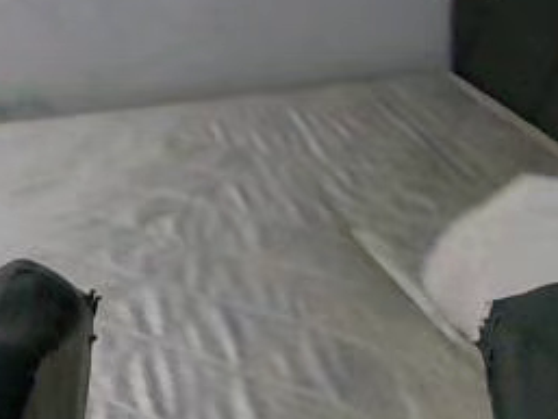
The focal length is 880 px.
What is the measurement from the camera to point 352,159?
4.029ft

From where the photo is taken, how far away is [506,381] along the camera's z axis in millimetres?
103

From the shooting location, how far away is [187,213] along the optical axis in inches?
43.22

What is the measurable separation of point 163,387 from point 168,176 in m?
0.490

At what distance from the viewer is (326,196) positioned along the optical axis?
3.700ft

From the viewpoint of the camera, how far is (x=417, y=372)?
0.780 metres

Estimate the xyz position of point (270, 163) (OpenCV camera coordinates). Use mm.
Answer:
(-14, -62, 1235)

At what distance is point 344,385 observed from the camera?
76.3 centimetres

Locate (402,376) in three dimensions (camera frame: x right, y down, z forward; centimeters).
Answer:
(10.7, 14.7, 77.7)

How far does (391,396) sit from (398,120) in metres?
0.677

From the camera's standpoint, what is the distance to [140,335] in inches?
33.11

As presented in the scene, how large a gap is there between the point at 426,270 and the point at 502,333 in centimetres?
77.1

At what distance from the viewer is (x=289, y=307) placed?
0.883m

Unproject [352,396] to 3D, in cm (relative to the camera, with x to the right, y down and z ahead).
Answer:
(6.2, 15.9, 75.0)

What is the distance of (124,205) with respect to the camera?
112.8 cm
